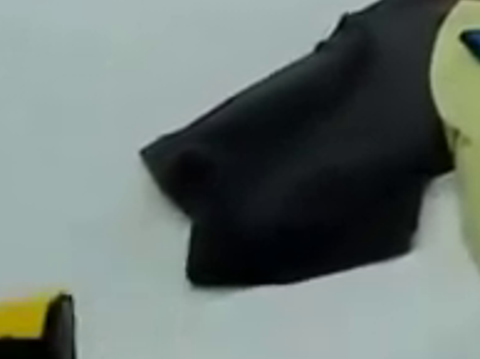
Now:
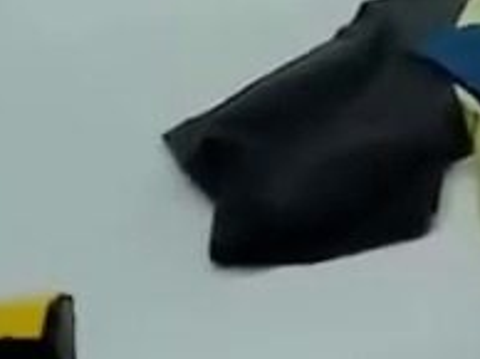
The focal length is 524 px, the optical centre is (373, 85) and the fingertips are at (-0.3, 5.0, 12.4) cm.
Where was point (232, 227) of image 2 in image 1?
[209, 246]
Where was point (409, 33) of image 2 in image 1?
[389, 47]
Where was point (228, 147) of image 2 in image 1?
[206, 164]
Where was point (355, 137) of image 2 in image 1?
[334, 154]
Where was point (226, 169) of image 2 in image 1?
[203, 187]
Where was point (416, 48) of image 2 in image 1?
[397, 62]
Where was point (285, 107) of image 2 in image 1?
[264, 123]
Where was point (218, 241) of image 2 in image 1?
[196, 260]
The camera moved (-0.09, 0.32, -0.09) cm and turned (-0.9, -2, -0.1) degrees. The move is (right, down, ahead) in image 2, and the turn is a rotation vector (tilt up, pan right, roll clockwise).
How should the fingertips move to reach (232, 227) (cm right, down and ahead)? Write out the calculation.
Match in image 1: (209, 246)
Lens distortion: too large to triangulate
Depth ≈ 21.4 cm
Right of the camera ≈ -6.1 cm
Down from the camera ≈ 6.1 cm
From the fingertips = (right, down, depth) - fingertips = (-6.1, 6.1, 21.4) - (-0.3, 5.0, 12.4) = (-5.8, 1.1, 9.0) cm
Between the fingers? no
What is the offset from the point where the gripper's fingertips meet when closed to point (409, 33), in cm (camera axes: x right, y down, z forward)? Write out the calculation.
Match in image 1: (389, 47)
Lens distortion: small
Without the rotation = (389, 47) rotated by (0.9, 2, 0.1) degrees = (407, 39)
Disparity in y = 39 - 33 = 6 px, too small to triangulate
Depth ≈ 35.6 cm
Right of the camera = (x - centre x) × depth / focal length = (409 - 373) × 35.6 / 524 = 2.4 cm
Down from the camera = (y - centre y) × depth / focal length = (33 - 85) × 35.6 / 524 = -3.5 cm
From the fingertips = (right, down, depth) - fingertips = (2.4, -3.5, 35.6) - (-0.3, 5.0, 12.4) = (2.7, -8.5, 23.2) cm
Between the fingers? no
